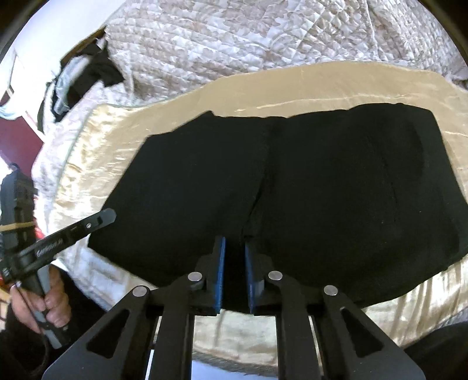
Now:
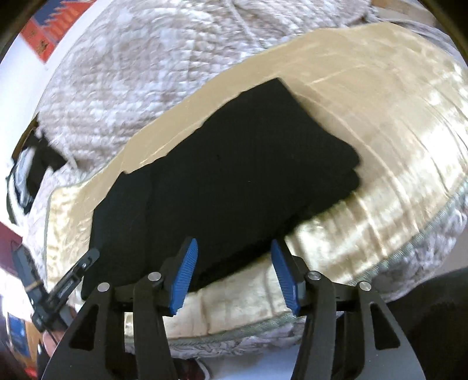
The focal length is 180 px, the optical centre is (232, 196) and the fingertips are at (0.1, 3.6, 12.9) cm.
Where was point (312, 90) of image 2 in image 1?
[446, 140]
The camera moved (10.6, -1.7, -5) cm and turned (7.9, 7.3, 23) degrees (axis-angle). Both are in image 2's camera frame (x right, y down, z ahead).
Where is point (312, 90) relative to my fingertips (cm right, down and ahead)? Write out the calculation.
In image 1: (446, 140)
Lens distortion: too large to triangulate
Estimated depth: about 19.3 cm
Right of the camera: about 10.6 cm
Down from the camera: about -14.2 cm
From the fingertips = (right, down, depth) - fingertips = (10.6, -14.2, 19.3) - (0.1, 3.6, 12.9) = (10.5, -17.8, 6.4) cm
Would the fingertips close on that exact spot? no
